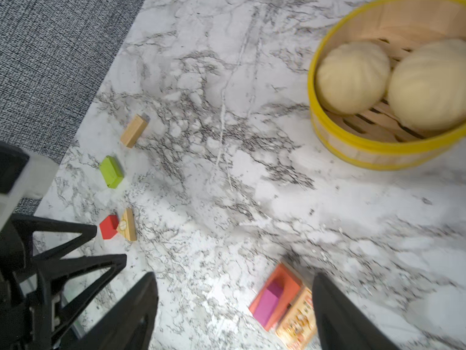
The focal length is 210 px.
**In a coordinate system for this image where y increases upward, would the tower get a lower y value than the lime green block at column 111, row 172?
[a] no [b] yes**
[b] yes

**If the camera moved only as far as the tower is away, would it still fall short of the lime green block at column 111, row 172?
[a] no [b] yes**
[b] yes

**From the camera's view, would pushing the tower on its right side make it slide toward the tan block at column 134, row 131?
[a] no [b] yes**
[b] yes

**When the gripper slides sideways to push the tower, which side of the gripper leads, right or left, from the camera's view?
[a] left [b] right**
[b] right

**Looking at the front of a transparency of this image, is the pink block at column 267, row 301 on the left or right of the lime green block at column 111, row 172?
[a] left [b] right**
[b] right

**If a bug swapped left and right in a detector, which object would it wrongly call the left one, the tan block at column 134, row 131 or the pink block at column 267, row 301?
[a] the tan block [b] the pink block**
[b] the pink block

